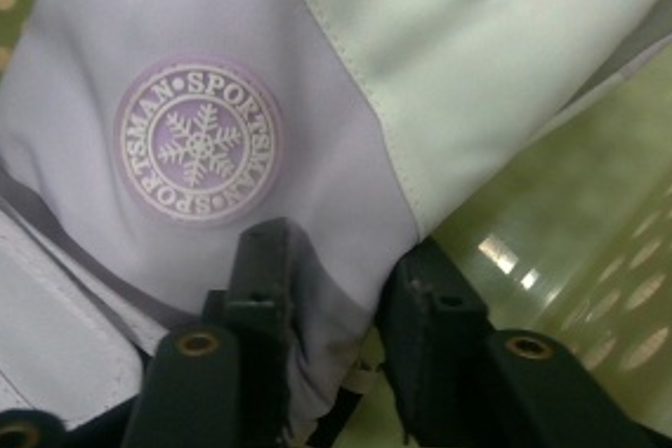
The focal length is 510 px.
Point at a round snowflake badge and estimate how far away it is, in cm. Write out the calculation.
Pixel: (194, 140)
Endpoints: (119, 141), (277, 141)
Size in the image = 277 − 119 = 158 px
Actual size ≈ 2.7 cm
Distance from the camera = focal length × actual size ÷ size in the image = 510 × 2.7 ÷ 158 = 8.7 cm
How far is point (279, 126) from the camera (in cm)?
8.5
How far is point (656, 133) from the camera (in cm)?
15.3
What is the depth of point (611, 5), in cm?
8.5
